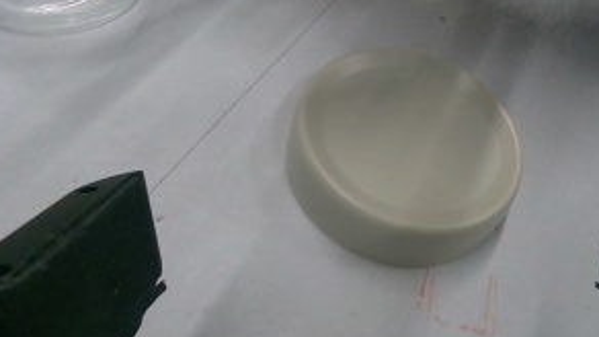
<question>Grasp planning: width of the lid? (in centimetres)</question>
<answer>7.8</answer>
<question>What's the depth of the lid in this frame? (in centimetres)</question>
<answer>14.9</answer>
